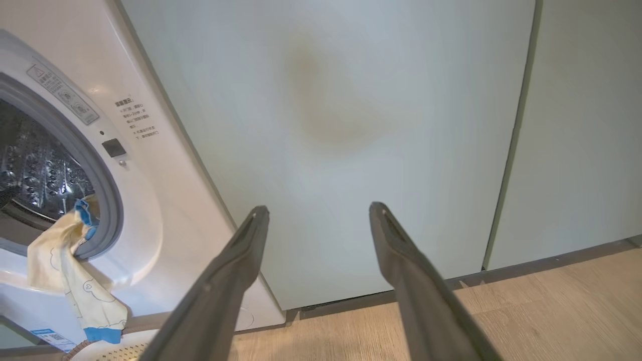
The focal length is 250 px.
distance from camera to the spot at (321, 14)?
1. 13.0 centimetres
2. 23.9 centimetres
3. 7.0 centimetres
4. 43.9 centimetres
2
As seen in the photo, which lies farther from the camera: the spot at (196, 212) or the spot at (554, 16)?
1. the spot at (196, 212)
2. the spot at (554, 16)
1
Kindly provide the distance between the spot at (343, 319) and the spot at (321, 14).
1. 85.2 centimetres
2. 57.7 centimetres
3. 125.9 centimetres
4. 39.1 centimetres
2
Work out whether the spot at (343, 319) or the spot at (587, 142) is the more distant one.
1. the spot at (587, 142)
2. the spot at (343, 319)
2
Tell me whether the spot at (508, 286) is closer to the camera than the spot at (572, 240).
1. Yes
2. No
2
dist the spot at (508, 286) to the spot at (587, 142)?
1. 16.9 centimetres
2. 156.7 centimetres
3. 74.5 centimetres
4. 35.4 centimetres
4
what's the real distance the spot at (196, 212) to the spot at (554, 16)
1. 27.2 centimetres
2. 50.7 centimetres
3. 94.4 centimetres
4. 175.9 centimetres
2
